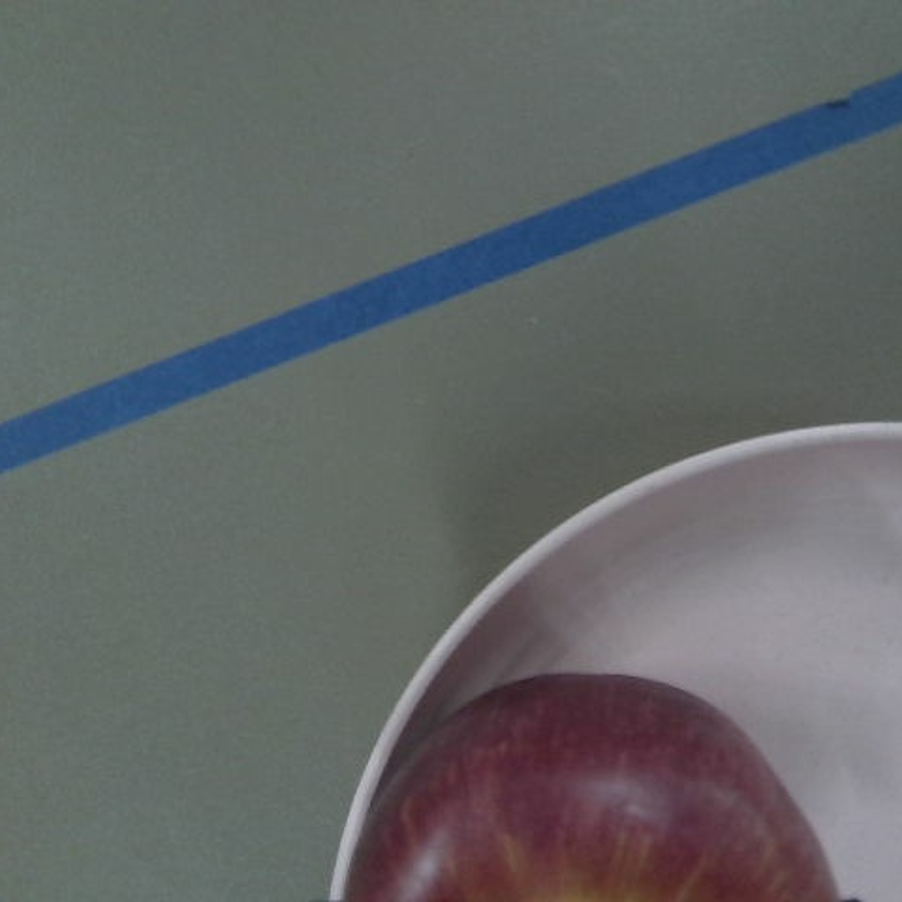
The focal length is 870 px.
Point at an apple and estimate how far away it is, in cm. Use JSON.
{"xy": [570, 788], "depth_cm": 13.3}
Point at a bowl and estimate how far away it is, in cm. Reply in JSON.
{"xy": [887, 592], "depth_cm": 17.1}
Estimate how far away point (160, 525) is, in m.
0.19
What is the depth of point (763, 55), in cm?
18.3
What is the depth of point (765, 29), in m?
0.18
